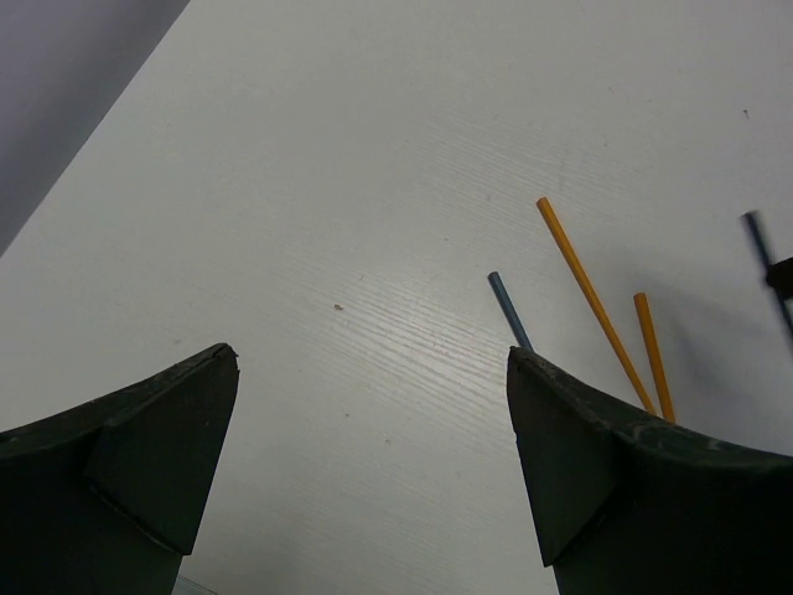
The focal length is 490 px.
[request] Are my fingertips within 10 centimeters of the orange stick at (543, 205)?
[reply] No
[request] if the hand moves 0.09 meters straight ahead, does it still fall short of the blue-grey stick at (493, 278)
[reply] Yes
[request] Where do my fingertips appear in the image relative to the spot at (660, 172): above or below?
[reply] Below
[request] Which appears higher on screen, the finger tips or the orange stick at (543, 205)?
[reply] The orange stick at (543, 205)
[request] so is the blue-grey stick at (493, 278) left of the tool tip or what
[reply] No
